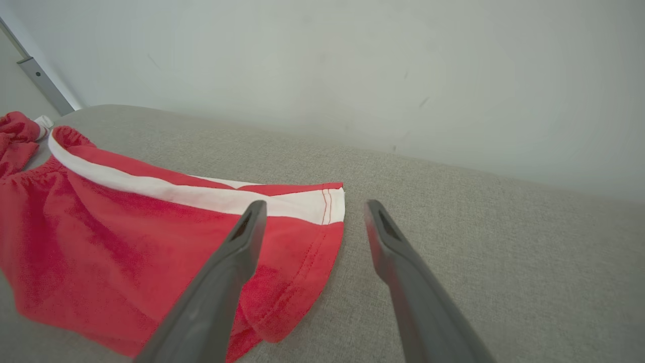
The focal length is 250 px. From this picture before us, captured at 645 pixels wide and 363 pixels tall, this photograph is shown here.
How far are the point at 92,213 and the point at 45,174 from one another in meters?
0.081

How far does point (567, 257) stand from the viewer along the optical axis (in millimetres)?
183

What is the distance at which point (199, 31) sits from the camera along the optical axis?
43.3 cm

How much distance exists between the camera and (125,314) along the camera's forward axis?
154mm

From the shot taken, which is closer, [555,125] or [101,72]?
[555,125]

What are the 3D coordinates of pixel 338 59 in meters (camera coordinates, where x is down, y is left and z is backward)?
(-0.177, -0.026, -0.363)

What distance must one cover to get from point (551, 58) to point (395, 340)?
332 mm

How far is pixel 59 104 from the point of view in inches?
29.21

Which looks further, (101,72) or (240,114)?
(101,72)

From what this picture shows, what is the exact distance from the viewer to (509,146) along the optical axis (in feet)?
1.121

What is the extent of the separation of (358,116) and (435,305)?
0.377 metres

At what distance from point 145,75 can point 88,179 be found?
49.4 centimetres

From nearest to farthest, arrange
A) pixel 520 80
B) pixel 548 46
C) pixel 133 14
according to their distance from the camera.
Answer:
pixel 548 46, pixel 520 80, pixel 133 14

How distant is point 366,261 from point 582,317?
14.5 cm

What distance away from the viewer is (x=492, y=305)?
0.525 feet

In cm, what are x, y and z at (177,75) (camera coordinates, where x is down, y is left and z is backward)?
(-22.7, 31.4, -53.2)

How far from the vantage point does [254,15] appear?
0.371 metres

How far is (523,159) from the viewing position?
0.344 metres

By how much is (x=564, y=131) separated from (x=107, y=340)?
49.7 cm

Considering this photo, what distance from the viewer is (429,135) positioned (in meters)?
0.382

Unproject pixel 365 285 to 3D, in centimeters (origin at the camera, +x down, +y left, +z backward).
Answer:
(7.4, -3.1, -17.3)

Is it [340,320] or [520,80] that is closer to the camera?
[340,320]

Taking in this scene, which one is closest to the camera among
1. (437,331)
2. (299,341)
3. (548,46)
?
(437,331)
